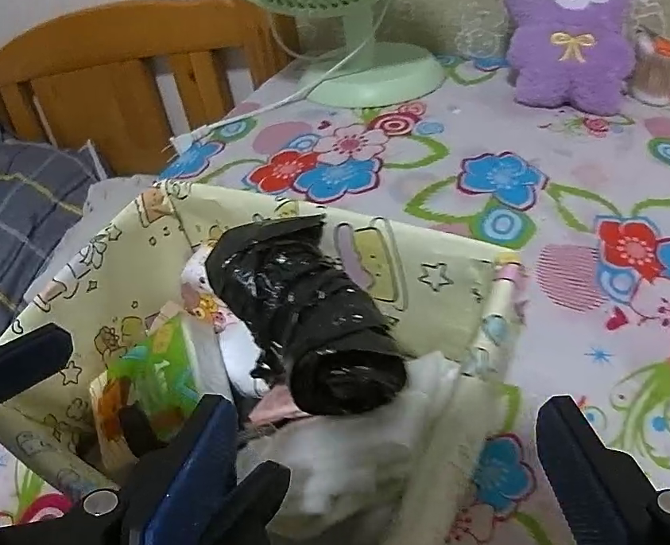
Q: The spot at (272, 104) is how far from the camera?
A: 53.0 cm
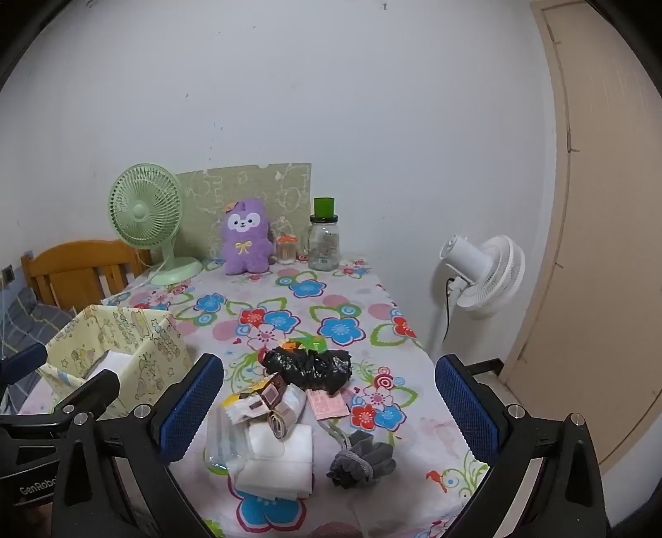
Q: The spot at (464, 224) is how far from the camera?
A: 80.6 cm
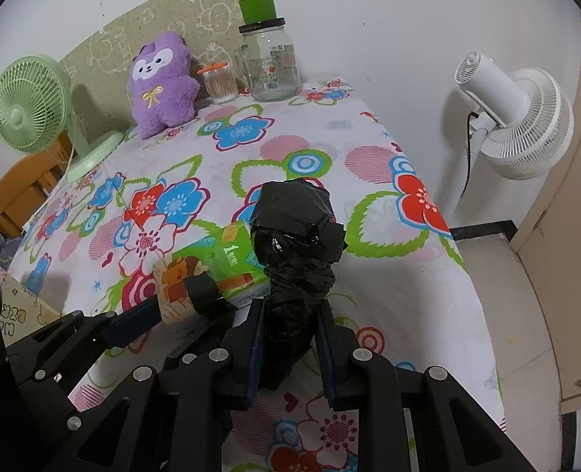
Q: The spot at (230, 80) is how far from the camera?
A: 38.9 cm
